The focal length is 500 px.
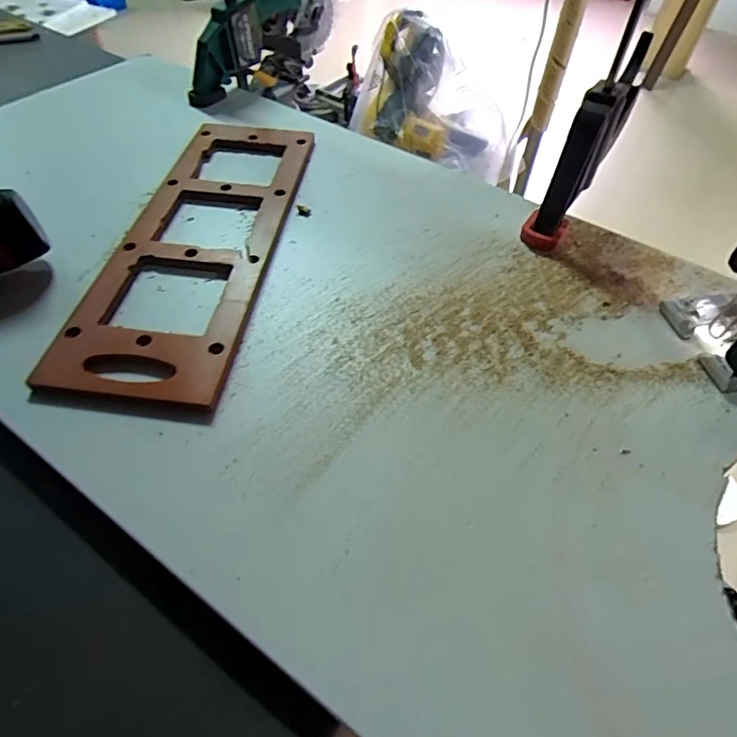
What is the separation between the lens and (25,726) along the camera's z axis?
214 mm

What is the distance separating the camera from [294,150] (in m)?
0.461

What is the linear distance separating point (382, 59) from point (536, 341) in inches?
57.52

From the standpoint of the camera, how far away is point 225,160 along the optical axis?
0.465m

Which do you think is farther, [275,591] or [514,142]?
[514,142]

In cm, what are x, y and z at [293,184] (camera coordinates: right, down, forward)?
(-6.4, -15.8, 43.0)

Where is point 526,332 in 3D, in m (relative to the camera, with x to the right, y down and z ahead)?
(0.108, -0.024, 0.341)

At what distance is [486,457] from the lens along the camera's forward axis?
0.916ft

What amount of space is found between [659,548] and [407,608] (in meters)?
0.132

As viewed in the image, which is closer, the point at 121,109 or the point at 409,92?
the point at 121,109

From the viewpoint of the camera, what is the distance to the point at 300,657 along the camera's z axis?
219 millimetres

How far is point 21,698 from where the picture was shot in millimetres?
220

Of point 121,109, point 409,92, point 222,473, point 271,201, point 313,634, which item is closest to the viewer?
point 313,634

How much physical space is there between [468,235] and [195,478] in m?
0.277

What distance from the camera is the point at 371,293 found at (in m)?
0.359

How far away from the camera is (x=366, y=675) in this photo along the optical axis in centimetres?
21.6

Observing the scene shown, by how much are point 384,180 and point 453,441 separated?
0.269 metres

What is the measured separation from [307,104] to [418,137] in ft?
1.798

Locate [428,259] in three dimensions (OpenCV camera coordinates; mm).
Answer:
(46, -84, 384)

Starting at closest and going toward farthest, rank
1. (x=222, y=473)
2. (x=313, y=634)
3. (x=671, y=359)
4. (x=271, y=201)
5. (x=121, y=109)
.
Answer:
(x=313, y=634) → (x=222, y=473) → (x=671, y=359) → (x=271, y=201) → (x=121, y=109)

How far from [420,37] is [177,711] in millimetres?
1710

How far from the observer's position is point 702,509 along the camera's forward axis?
26.7cm
